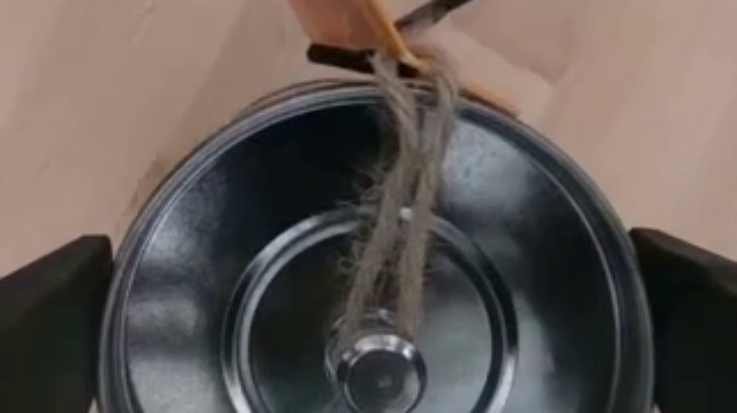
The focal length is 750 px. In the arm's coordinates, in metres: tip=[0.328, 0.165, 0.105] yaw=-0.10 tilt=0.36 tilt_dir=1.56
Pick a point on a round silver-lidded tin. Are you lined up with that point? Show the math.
Round silver-lidded tin: pixel (379, 333)
Spot straight below the gripper: (369, 266)
Error right in the image ≈ 0.000 m
Error up in the image ≈ -0.005 m
Image right, in the arm's axes = (cos(yaw), sin(yaw)) = (cos(-0.10), sin(-0.10)) = (0.995, -0.100)
Image up, in the arm's axes = (-sin(yaw), cos(yaw)) = (0.100, 0.995)
Move = error right × image right + error up × image up = 0.000 × (0.995, -0.100) + (-0.005) × (0.100, 0.995) = (-0.001, -0.005) m
Goal = tip + move = (0.328, 0.165) + (-0.001, -0.005) = (0.327, 0.160) m
Distance to move = √((-0.001)² + (-0.005)²) = 0.005 m
Lined up (within 0.02 m)? 0.005 < 0.02, so yes
